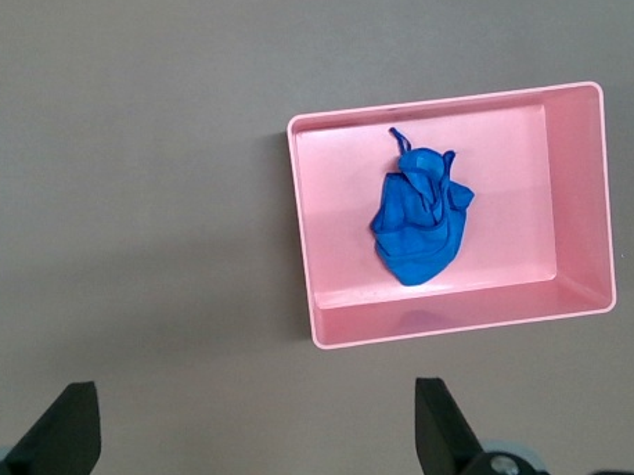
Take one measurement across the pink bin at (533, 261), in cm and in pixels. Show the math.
True span ≈ 34.1 cm
Edge pixels: (301, 233), (608, 196)
Span in pixels = √((608 - 301)² + (233 - 196)²) = 309 px
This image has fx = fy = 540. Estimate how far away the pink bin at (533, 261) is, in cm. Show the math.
Distance from the camera = focal length · true span / span in pixels = 540 · 34.1 / 309 = 59.6 cm
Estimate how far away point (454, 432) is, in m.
0.118
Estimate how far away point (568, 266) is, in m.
0.644
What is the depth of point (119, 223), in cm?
64.4
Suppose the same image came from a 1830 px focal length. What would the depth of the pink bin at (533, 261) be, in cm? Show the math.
Distance from the camera = focal length · true span / span in pixels = 1830 · 34.1 / 309 = 202.0 cm
